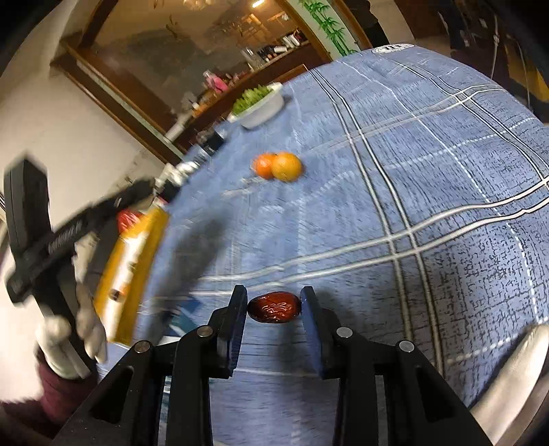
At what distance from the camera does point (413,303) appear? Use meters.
around 0.097 meters
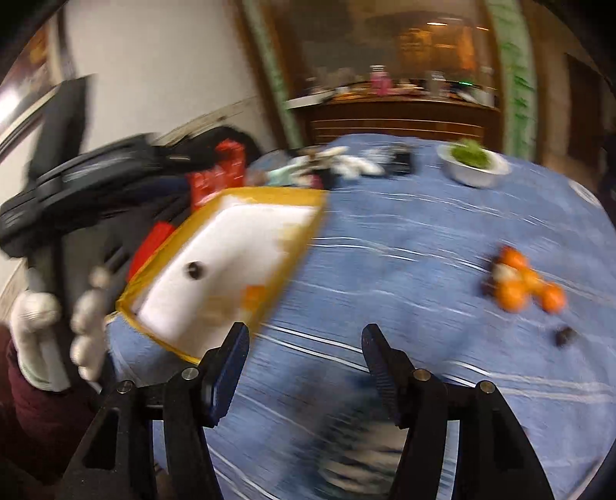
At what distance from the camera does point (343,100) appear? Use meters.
around 1.099 meters
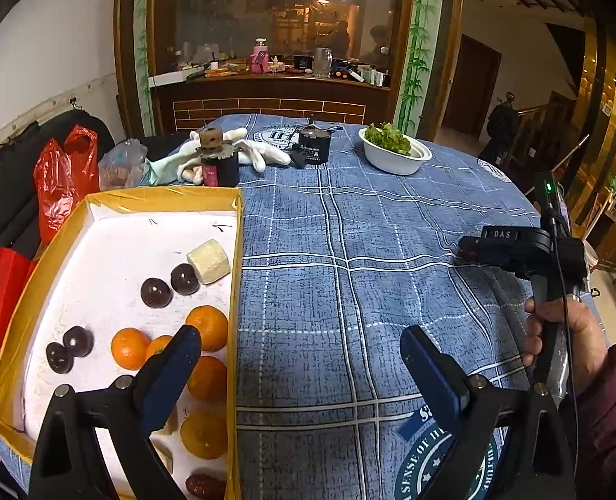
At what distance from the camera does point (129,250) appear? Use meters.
around 0.241 meters
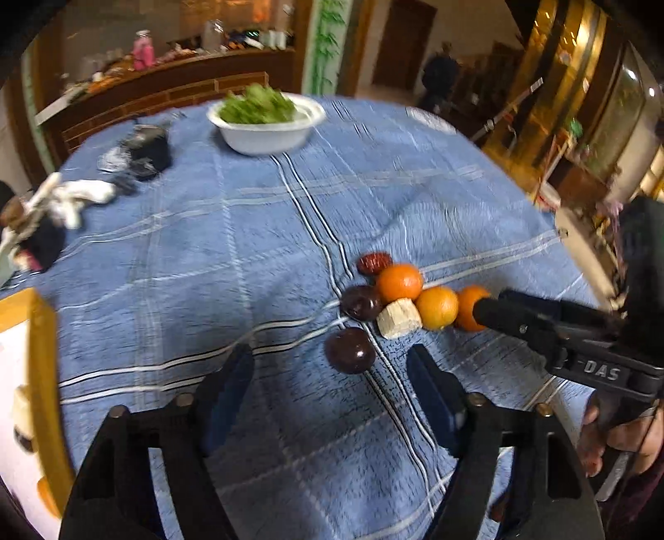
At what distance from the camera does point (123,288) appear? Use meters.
around 0.156 meters
